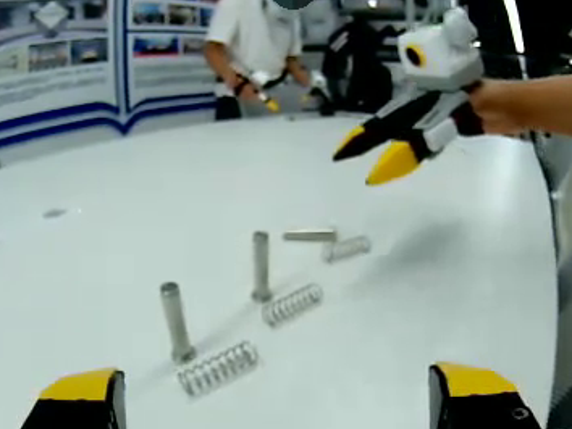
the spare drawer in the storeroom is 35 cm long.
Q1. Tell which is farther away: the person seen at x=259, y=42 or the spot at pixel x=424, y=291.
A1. The person seen at x=259, y=42

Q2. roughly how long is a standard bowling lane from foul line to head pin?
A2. about 18 metres (60 feet)

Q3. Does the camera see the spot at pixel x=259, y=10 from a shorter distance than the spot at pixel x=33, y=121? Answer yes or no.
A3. Yes

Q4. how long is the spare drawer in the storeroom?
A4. the spare drawer is 35 cm long.

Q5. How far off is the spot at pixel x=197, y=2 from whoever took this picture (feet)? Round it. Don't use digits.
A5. Seven feet

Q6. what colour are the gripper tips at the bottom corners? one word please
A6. yellow

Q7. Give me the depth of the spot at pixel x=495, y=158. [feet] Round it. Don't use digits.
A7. Three feet

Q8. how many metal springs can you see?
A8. three springs

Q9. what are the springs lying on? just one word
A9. table

